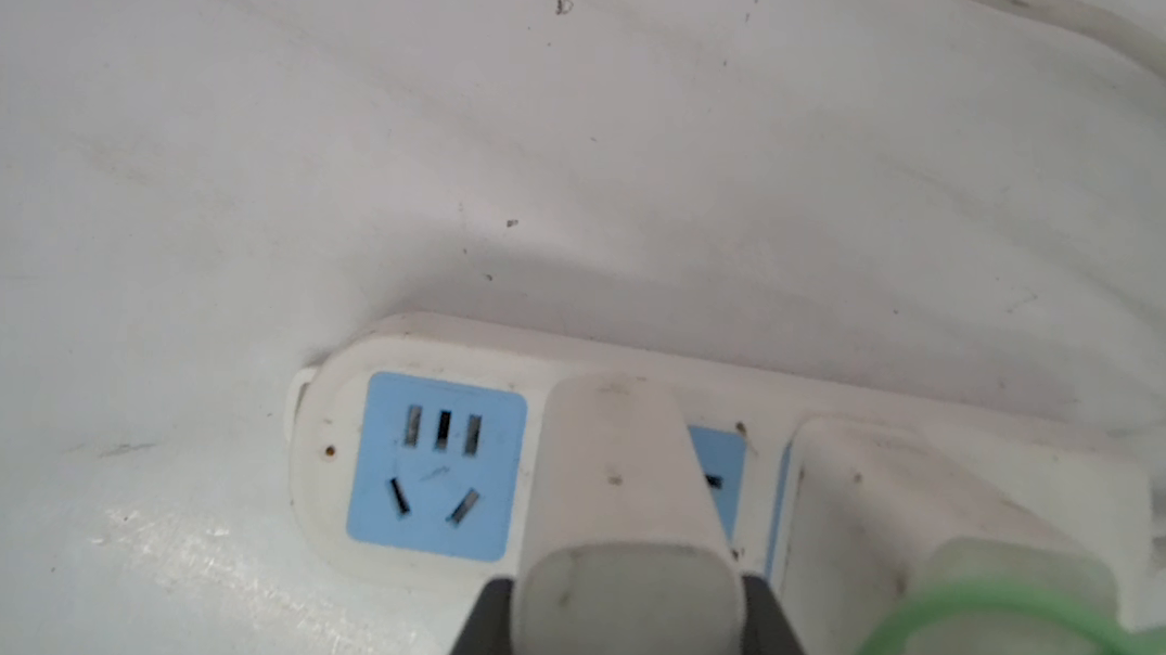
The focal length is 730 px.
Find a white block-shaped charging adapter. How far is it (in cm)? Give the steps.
Location: (629, 582)
Edges: (514, 633), (740, 639)
Size in pixels = sqrt((740 - 514)^2 + (639 - 633)^2) = 226 px
Actual size: about 2.5 cm
Depth = focal length * actual size / size in pixels = 730 * 2.5 / 226 = 8.1 cm
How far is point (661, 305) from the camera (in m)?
0.184
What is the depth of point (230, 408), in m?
0.178
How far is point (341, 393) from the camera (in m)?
0.153
